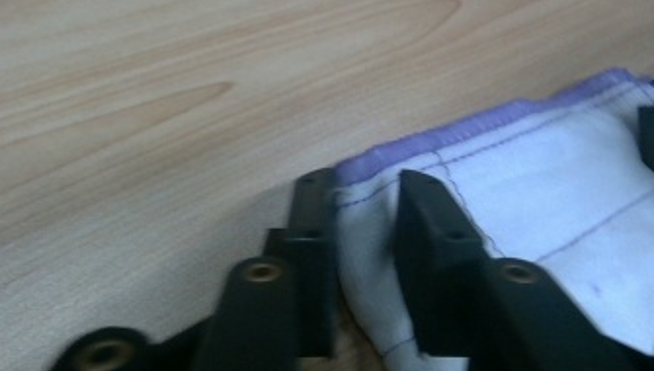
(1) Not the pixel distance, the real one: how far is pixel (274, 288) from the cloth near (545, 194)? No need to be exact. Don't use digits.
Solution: eight centimetres
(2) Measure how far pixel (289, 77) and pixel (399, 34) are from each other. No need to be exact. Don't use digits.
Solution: five centimetres
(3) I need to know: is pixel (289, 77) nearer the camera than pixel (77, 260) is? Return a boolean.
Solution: false
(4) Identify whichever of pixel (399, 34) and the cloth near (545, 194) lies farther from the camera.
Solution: pixel (399, 34)
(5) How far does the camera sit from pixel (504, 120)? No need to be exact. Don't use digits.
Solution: thirteen centimetres
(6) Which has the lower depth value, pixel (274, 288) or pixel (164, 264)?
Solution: pixel (274, 288)
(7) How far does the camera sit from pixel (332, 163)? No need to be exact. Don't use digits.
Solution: twelve centimetres
